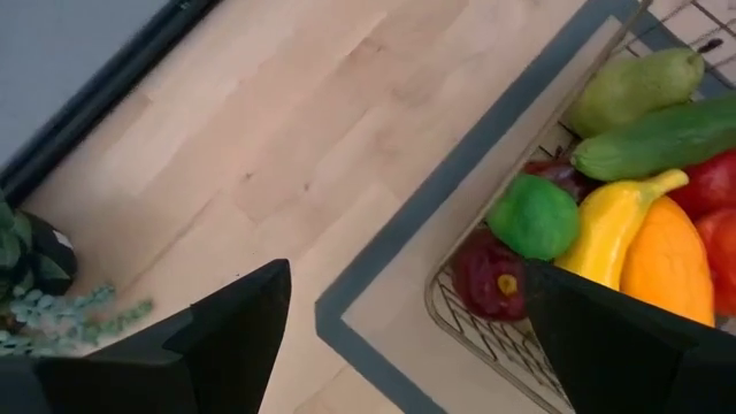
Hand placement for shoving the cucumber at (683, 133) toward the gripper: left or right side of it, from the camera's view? Right
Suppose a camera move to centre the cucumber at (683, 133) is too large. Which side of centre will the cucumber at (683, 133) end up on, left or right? Left
